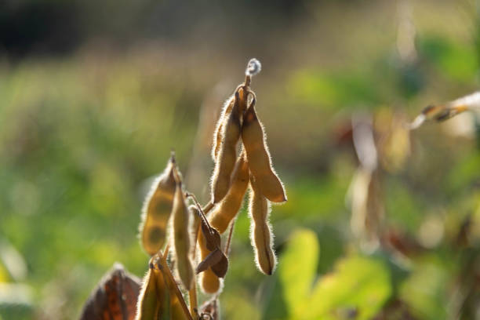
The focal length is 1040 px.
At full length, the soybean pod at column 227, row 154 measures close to 4.3 cm.
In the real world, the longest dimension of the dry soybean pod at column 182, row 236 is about 4.2 cm.
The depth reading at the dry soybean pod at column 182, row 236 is 38.4 cm.
